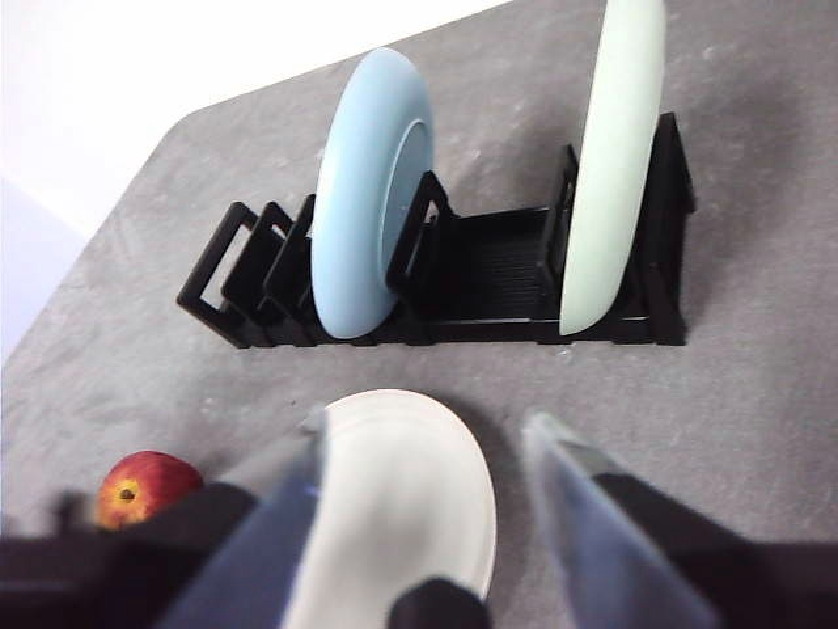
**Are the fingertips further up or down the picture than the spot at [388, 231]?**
In the picture, the fingertips appear further down.

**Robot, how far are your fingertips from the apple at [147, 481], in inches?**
About 14.4 in from the apple at [147, 481].

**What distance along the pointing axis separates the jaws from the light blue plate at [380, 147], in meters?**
0.225 m.

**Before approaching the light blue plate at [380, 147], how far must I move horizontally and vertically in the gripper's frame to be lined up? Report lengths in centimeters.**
Go 2.7 cm left and 3.9 cm up.

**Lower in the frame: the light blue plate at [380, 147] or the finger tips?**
The finger tips are lower in the frame.

